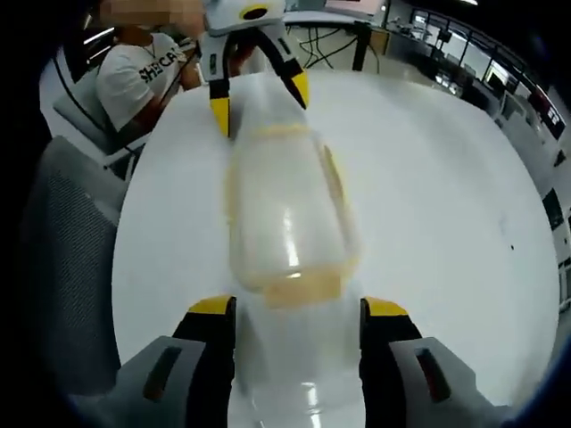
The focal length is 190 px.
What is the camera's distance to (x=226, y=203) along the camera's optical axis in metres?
0.18

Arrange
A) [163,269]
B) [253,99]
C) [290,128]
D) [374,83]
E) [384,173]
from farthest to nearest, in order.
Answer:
1. [374,83]
2. [253,99]
3. [290,128]
4. [384,173]
5. [163,269]

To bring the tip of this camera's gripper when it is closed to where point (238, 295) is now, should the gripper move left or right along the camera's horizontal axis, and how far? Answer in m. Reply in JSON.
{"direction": "left", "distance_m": 0.057}

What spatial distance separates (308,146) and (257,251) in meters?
0.14

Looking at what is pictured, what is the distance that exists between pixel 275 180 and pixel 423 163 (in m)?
0.21

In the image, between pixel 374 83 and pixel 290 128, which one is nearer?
pixel 290 128

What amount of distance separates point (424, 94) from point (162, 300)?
0.67 metres

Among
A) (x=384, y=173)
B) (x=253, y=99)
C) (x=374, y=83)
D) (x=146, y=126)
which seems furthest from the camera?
(x=146, y=126)

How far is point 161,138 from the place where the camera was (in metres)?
0.25

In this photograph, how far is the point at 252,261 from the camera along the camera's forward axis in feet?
0.52

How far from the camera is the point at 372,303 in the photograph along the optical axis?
0.305 ft

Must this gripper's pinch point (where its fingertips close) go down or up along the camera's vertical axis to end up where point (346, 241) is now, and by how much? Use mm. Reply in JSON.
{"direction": "up", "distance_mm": 34}

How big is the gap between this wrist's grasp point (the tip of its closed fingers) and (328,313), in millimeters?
32

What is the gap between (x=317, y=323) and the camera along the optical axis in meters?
0.14

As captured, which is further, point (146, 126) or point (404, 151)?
point (146, 126)

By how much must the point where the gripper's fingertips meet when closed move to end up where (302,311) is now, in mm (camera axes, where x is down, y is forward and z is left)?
(21, 12, 3)

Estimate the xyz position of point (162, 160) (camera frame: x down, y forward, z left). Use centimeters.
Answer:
(-8.4, 22.1, 19.0)

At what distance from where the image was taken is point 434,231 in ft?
0.55

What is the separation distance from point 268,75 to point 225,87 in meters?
0.25

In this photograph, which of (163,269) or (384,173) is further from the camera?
(384,173)

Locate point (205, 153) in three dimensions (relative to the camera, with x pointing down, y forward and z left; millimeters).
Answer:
(-83, 219, 113)

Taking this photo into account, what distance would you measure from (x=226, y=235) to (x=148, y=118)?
50.9 cm

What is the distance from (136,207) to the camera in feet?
0.61

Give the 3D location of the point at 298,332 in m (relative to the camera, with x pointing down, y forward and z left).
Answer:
(0.093, 0.132, -0.005)

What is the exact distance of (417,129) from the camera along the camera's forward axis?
0.815 feet

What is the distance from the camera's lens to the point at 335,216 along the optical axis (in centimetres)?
17.6

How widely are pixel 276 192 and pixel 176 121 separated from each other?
0.847 feet
